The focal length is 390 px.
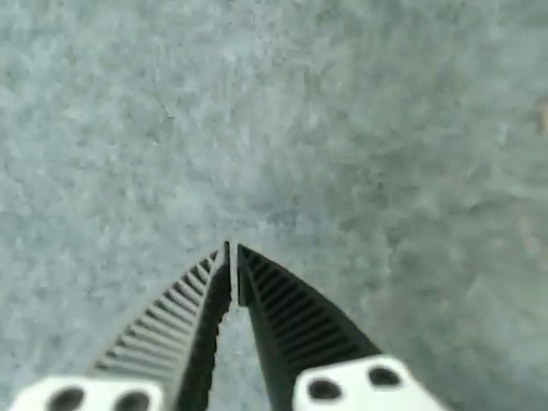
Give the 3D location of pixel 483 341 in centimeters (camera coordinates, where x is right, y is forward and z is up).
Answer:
(9.0, 16.7, -5.8)

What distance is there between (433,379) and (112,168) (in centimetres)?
16.6

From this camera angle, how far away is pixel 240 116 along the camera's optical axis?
0.17m

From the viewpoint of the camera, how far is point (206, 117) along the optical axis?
0.17m

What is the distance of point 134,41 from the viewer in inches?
6.62

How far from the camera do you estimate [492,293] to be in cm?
16.7

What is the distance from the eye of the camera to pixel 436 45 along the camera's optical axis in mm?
167

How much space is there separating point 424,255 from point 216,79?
4.64 inches

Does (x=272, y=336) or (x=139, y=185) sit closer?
(x=272, y=336)

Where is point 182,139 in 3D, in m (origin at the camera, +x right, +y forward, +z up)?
(-0.039, 0.168, 0.029)

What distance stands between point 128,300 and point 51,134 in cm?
8.0

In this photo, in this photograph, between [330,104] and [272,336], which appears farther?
[330,104]

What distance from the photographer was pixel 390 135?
16.7cm

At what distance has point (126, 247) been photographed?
170mm

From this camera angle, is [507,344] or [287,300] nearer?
[287,300]

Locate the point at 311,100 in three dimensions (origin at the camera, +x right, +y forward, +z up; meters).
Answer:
(0.016, 0.167, 0.046)

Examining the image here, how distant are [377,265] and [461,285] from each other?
37 mm

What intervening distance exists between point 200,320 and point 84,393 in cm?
2.9

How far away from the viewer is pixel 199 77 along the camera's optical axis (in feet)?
0.55

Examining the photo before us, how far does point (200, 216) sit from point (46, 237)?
2.70 inches

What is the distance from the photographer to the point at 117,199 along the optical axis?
17.0cm
